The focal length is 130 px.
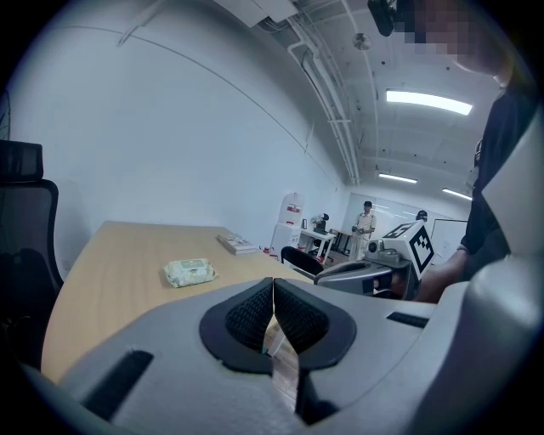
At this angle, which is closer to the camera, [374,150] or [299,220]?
[299,220]

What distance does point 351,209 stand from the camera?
180.85 inches

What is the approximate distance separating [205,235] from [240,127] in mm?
1090

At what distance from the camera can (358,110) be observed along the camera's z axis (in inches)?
85.95

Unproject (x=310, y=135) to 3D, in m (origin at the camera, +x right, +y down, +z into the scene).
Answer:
(0.704, -1.457, 2.069)

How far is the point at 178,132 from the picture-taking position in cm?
75.0

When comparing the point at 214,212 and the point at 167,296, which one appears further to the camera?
the point at 214,212

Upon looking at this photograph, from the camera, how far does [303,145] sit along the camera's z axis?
6.603 feet

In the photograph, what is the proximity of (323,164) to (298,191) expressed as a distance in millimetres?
1183

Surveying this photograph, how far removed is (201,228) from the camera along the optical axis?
3.318 ft

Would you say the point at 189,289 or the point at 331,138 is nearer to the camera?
the point at 189,289

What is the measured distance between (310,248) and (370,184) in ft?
11.965

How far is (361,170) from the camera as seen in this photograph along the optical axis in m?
4.305

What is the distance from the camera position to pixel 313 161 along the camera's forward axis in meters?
2.350

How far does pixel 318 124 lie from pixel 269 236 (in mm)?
2444

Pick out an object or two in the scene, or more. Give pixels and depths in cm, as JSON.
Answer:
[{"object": "wipes pack", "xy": [191, 273], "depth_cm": 39.0}]

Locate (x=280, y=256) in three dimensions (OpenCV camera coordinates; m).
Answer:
(0.117, 0.602, 1.822)

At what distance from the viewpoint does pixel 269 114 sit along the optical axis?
1347mm
